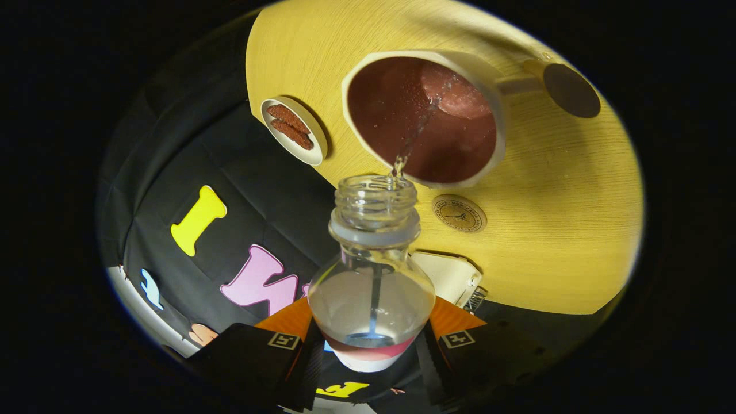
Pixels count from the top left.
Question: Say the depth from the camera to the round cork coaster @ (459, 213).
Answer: 11.1 in

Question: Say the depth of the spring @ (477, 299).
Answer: 18.8 in

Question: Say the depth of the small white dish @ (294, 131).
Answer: 13.3 in

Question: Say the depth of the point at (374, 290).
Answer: 3.3 in

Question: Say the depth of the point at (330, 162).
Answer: 17.0 in

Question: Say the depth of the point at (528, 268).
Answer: 10.6 in

